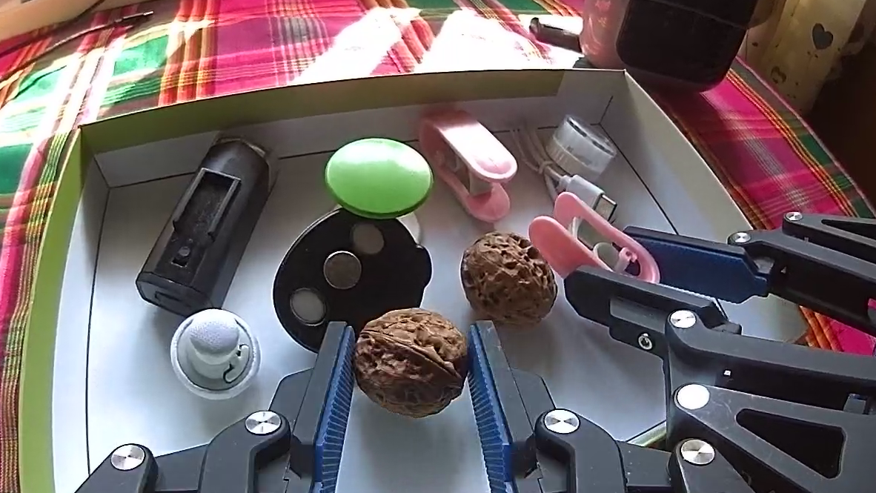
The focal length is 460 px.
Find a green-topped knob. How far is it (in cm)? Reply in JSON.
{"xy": [379, 179], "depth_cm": 13.8}
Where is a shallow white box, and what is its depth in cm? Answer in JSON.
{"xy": [70, 279], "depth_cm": 11.6}
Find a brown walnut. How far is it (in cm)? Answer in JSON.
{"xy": [410, 362], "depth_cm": 10.5}
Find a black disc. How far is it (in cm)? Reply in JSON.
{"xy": [351, 275], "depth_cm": 12.4}
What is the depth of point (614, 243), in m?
0.148
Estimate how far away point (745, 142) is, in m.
0.244
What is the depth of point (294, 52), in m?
0.235
